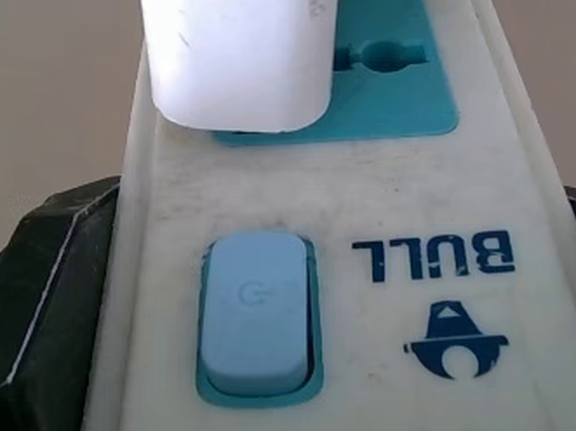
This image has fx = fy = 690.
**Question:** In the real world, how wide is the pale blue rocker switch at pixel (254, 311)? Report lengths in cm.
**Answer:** 1.2 centimeters.

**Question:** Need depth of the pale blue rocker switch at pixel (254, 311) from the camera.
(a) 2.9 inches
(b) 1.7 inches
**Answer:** a

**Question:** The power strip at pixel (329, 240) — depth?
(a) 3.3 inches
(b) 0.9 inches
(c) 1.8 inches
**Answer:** a

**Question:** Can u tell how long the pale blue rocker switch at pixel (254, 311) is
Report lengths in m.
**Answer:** 0.018 meters.

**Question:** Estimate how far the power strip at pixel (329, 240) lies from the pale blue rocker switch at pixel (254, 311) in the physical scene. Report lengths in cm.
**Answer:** 1.4 centimeters.

